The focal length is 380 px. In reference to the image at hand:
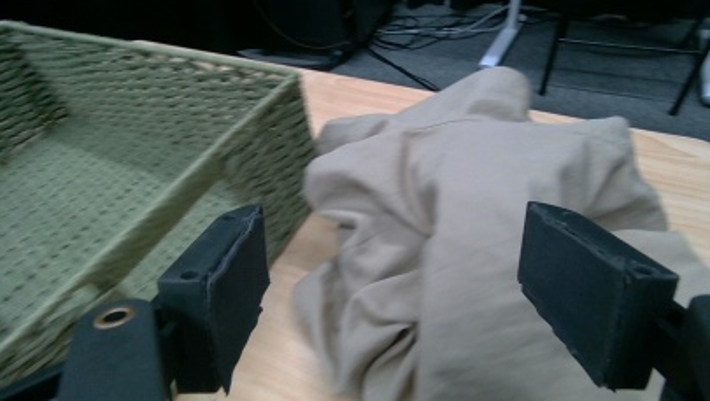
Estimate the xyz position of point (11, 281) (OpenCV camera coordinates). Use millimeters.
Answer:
(-289, 68, 321)

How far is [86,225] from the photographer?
0.354 metres

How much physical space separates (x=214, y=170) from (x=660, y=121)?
1.495 metres

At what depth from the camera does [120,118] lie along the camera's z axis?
0.426m

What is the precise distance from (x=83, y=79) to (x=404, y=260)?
0.397 meters

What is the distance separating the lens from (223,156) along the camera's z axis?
0.239 metres

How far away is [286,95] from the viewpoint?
0.885 feet

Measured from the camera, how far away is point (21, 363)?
6.56 inches

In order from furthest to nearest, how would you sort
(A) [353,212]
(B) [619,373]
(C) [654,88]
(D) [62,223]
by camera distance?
(C) [654,88], (D) [62,223], (A) [353,212], (B) [619,373]

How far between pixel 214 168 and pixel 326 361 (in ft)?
0.464

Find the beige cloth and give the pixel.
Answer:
[481, 253]

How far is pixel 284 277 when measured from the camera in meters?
0.300

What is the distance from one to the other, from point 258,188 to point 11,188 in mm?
322

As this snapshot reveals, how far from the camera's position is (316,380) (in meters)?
0.247

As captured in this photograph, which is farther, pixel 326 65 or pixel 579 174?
pixel 326 65

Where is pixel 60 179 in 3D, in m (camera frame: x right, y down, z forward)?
(-0.312, -0.022, 0.404)

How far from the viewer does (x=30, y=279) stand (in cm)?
32.0

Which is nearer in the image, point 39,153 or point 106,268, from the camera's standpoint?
point 106,268
